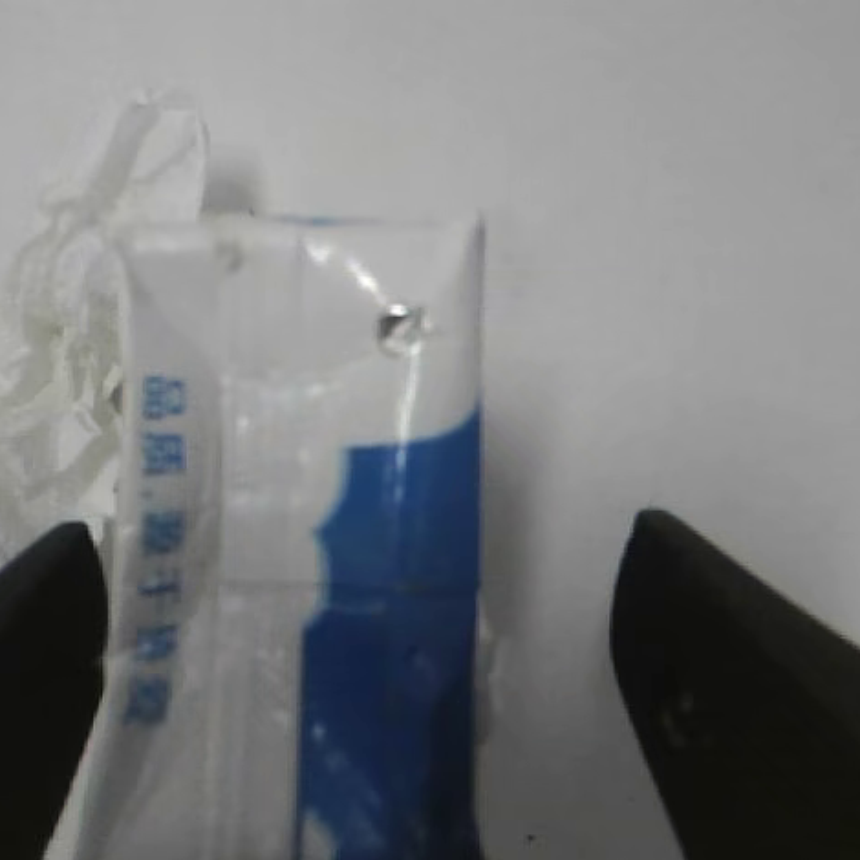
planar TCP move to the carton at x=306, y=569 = Left by 0.006 m / up by 0.029 m.
